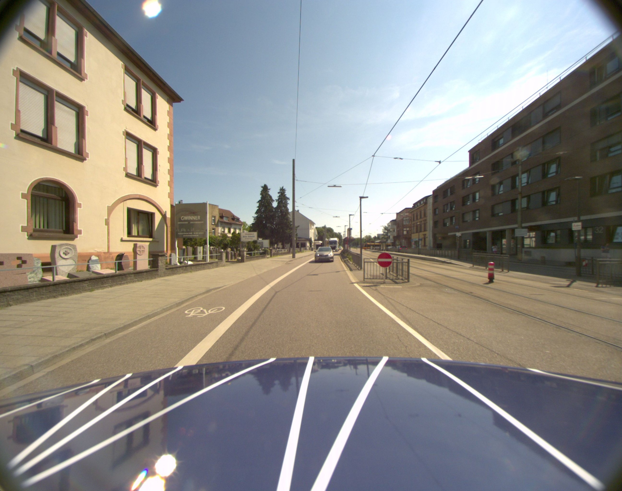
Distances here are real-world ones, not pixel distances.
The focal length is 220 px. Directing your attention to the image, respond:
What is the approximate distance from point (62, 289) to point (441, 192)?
5539 centimetres

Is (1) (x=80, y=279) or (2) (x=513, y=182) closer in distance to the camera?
(1) (x=80, y=279)

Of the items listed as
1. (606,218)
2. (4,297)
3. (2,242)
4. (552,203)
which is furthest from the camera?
(552,203)

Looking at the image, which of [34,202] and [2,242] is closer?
[2,242]

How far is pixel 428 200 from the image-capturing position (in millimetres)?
54446

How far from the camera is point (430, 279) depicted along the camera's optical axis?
10.6 meters

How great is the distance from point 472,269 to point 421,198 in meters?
50.2

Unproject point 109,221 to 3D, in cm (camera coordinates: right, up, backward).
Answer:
(-954, 122, -1026)

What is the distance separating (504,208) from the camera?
94.2 feet

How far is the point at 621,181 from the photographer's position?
54.1ft

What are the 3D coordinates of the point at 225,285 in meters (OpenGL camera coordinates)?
(-3.78, -1.64, -9.49)

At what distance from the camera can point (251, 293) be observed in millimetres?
7955

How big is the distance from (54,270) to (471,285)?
50.4ft

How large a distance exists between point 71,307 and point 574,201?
33.7 m

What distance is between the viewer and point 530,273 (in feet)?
40.8

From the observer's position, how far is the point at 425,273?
13.3 metres

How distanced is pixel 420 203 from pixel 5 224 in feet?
228

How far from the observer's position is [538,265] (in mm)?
18042

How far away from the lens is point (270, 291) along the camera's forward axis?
8282mm

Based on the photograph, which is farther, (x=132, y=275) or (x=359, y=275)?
(x=359, y=275)

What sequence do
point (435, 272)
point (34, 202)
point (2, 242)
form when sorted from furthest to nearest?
point (435, 272)
point (34, 202)
point (2, 242)

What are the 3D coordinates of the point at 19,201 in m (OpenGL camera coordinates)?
(-10.29, 1.64, -7.68)

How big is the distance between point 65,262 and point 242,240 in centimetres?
1638
